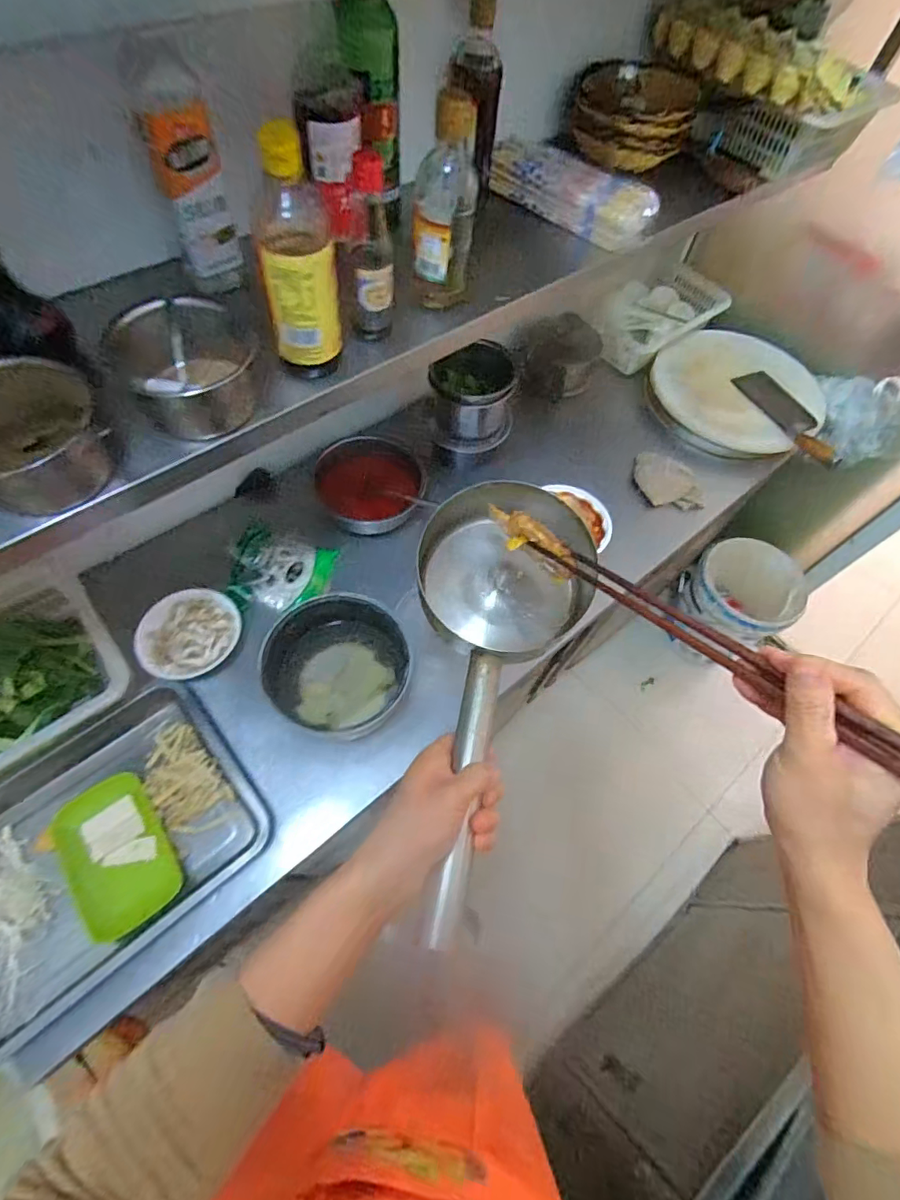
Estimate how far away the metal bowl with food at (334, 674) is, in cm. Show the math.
Edge pixels: (260, 666), (410, 666)
Real span ~ 22.5 cm
Span in the image = 410 - 260 = 150 px
Focal length ~ 520 px
Distance = focal length * real span / span in the image = 520 * 22.5 / 150 = 78.0 cm
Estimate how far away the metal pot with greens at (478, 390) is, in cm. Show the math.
Edge pixels: (473, 343), (472, 455)
Real span ~ 20.6 cm
Span in the image = sqrt((473 - 472)**2 + (455 - 343)**2) = 112 px
Distance = focal length * real span / span in the image = 520 * 20.6 / 112 = 95.6 cm
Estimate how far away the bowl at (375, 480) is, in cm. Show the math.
Edge pixels: (314, 486), (424, 486)
Real span ~ 19.8 cm
Span in the image = 424 - 314 = 110 px
Distance = focal length * real span / span in the image = 520 * 19.8 / 110 = 93.6 cm
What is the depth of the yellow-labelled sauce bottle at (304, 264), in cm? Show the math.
Edge pixels: (267, 120), (319, 376)
Real span ~ 24.9 cm
Span in the image = sqrt((319 - 267)**2 + (376 - 120)**2) = 261 px
Distance = focal length * real span / span in the image = 520 * 24.9 / 261 = 49.6 cm
